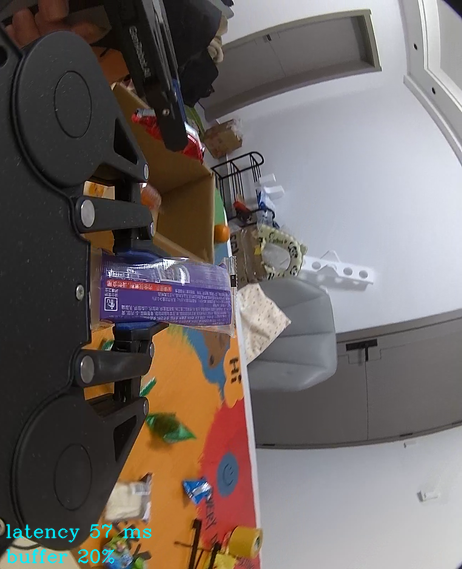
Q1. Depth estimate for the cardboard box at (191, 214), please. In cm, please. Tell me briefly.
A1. Around 35.5 centimeters.

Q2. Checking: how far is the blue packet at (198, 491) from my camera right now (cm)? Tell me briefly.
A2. Maybe 31.2 centimeters.

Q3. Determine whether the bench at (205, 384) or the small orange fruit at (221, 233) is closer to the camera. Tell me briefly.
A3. The bench, I think.

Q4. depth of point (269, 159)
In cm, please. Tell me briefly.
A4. About 226.0 centimeters from the camera.

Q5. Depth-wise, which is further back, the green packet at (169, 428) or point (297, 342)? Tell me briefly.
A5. That would be point (297, 342).

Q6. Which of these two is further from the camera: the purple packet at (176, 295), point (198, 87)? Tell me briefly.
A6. Point (198, 87).

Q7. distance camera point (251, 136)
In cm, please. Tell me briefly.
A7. The camera is 240.2 centimeters from point (251, 136).

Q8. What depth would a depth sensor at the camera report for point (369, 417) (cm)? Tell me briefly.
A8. That's 157.5 centimeters.

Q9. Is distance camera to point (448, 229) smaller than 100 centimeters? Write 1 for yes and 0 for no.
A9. 0

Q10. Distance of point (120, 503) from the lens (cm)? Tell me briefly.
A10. Depth: 19.8 centimeters.

